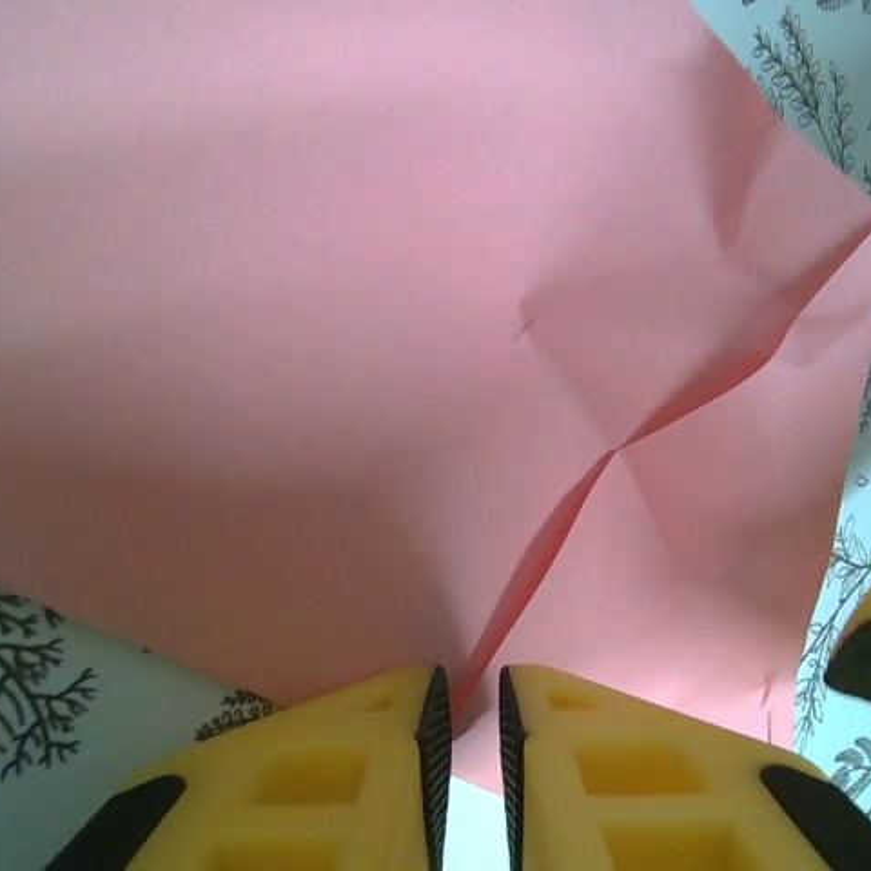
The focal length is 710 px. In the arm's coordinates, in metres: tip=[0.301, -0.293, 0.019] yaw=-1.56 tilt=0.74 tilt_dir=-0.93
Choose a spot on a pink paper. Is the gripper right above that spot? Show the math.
Pink paper: at (329, 343)
Going straight down, the gripper lands at: (454, 686)
Error right in the picture: about -0.018 m
Error up in the picture: about 0.046 m
Picture right, in the arm's axes = (cos(yaw), sin(yaw)) = (cos(-1.56), sin(-1.56)) = (0.011, -1.000)
Picture up, in the arm's axes = (-sin(yaw), cos(yaw)) = (1.000, 0.011)
Move = error right * picture right + error up * picture up = -0.018 * (0.011, -1.000) + 0.046 * (1.000, 0.011) = (0.046, 0.019) m
New position = tip + move = (0.301, -0.293) + (0.046, 0.019) = (0.347, -0.274) m
Distance to move = sqrt(0.046^2 + 0.019^2) = 0.050 m
Lined up (within 0.02 m)? 0.050 >= 0.02, so no
